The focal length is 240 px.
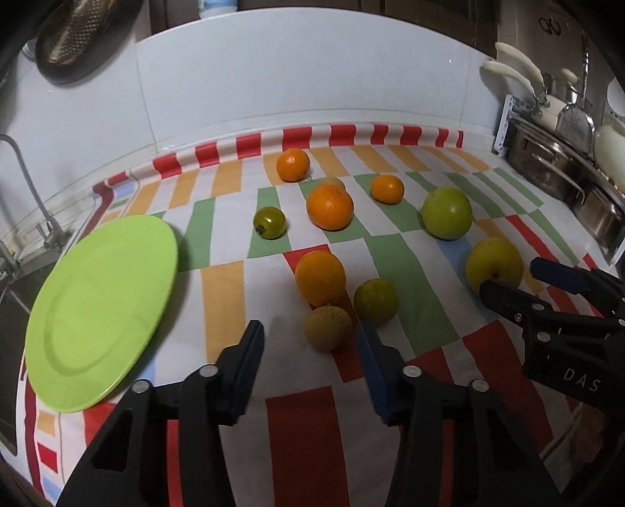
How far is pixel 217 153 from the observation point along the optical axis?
1.046 feet

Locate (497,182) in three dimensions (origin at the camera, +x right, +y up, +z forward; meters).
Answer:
(0.311, 0.138, 0.291)

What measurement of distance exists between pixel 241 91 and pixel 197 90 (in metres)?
0.068

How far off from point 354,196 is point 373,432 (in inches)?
8.67

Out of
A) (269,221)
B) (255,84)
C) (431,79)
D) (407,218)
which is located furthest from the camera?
(431,79)

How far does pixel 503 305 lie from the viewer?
0.104 metres

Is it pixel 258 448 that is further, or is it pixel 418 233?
pixel 418 233

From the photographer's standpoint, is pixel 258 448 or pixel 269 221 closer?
pixel 258 448

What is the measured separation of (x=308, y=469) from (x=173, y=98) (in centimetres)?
43.9

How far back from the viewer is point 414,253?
189 mm

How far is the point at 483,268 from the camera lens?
0.442 feet

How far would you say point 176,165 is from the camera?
312mm

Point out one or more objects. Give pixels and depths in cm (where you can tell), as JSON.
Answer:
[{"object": "lime-green plate", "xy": [98, 304]}, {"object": "small green fruit", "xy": [376, 300], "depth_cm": 13.5}, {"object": "small tan fruit", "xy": [327, 327], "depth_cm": 12.6}, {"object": "tiled wall", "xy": [313, 78], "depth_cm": 28.6}, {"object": "striped cloth", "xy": [305, 429], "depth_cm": 10.5}]

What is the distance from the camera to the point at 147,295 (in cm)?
14.9

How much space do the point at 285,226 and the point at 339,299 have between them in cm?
8.6

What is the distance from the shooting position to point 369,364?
8.9cm

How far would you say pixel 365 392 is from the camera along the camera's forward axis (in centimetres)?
11.8

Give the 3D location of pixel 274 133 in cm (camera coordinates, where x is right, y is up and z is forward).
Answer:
(-5.3, 19.7, 31.9)
